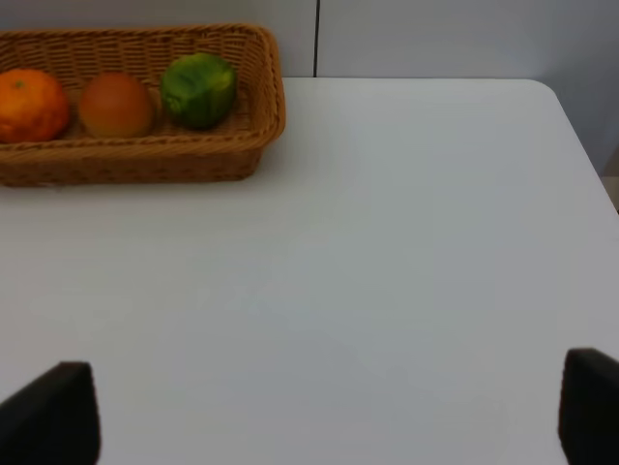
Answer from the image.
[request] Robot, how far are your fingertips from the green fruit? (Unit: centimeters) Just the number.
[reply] 44.0
